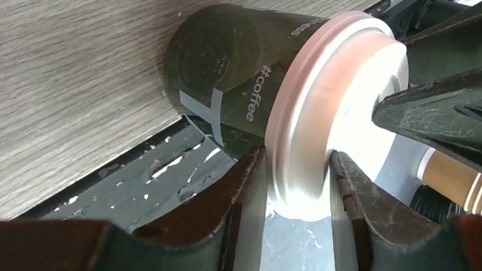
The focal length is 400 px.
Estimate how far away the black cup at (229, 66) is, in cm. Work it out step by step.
Physical span ≈ 6.0 cm
Opposite edges: (198, 127), (259, 10)
Apparent span = √((259 - 198)² + (127 - 10)²) = 132 px
Depth = focal length · physical span / apparent span = 400 · 6.0 / 132 = 18.2 cm
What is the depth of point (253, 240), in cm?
10.8
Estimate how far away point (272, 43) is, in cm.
15.9
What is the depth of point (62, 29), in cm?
15.8
